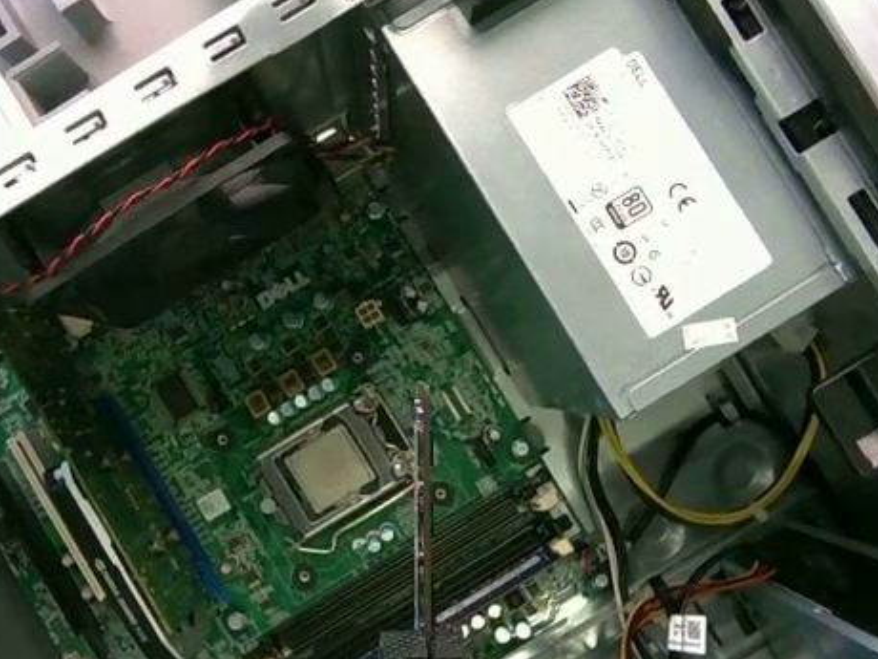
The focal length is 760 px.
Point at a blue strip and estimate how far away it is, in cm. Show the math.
Location: (105, 402)
Edge pixels: (103, 394), (226, 603)
Size in the image = sqrt((226 - 103)^2 + (603 - 394)^2) = 243 px
Actual size ≈ 11.4 cm
Distance = focal length * actual size / size in the image = 760 * 11.4 / 243 = 35.7 cm
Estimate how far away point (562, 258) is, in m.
0.22
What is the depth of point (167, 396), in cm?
35.8
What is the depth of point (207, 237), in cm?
26.2
